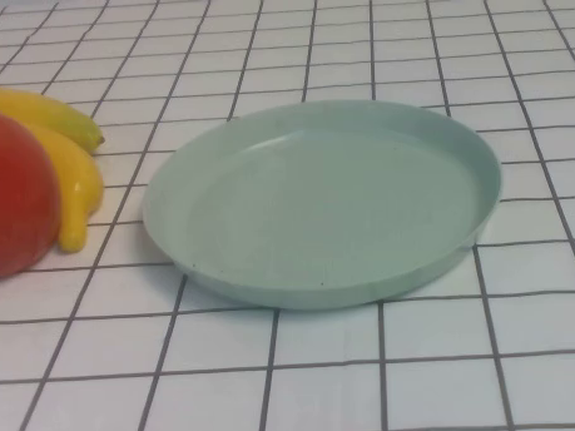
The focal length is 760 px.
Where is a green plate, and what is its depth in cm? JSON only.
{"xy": [312, 206], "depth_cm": 41.4}
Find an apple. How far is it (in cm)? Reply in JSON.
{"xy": [20, 182], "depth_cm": 35.6}
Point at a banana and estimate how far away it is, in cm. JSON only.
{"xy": [28, 107], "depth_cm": 45.1}
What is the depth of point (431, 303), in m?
0.35
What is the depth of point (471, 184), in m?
0.42
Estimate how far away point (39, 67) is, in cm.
59.9
